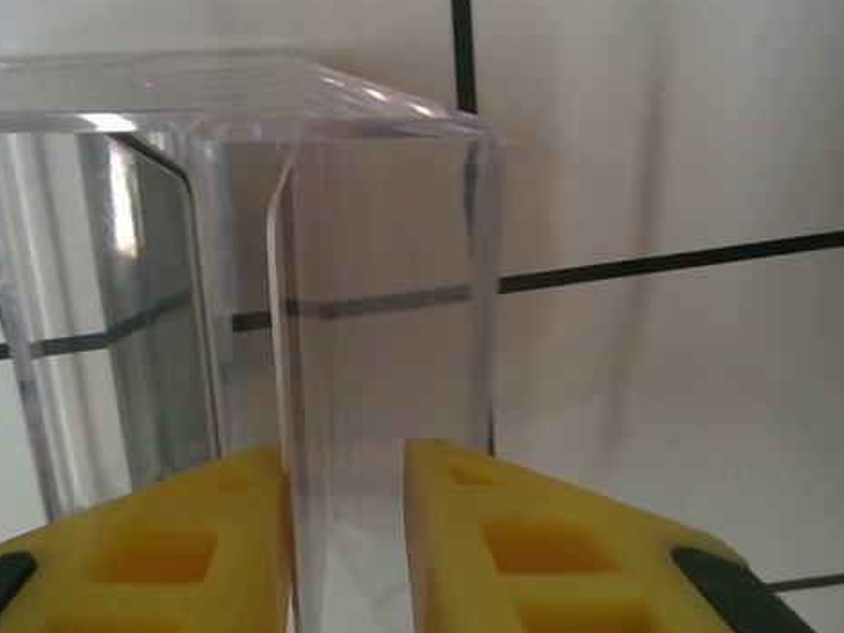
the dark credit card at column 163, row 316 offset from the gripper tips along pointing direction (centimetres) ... 5.6
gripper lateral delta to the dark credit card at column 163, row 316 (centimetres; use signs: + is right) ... -3.8
